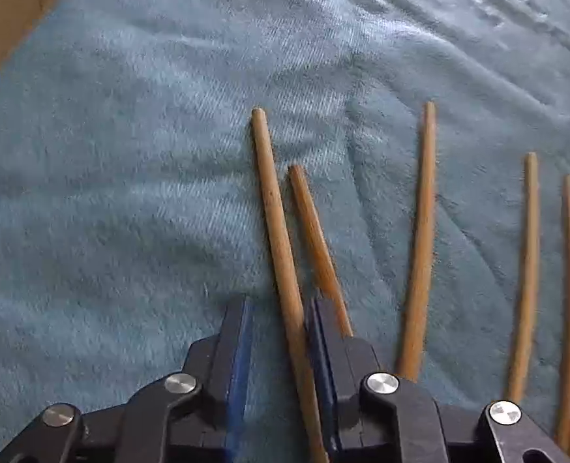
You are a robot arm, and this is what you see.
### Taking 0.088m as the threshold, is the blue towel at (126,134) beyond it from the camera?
Yes.

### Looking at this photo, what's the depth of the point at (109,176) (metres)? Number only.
0.129

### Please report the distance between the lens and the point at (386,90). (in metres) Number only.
0.175

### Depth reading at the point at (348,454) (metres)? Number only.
0.066

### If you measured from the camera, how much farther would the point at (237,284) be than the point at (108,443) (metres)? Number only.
0.066

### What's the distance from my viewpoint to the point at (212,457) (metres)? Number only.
0.067

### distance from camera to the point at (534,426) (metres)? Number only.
0.060

